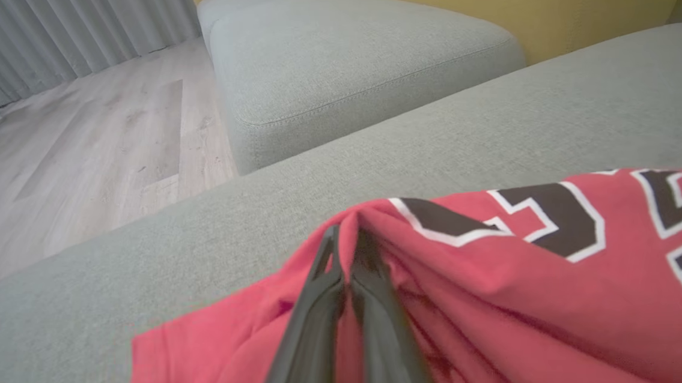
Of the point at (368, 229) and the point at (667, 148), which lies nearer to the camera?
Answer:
point at (368, 229)
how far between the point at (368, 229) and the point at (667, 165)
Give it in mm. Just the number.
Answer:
208
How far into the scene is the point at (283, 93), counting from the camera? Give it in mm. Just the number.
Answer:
475
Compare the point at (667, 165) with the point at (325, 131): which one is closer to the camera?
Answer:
point at (667, 165)
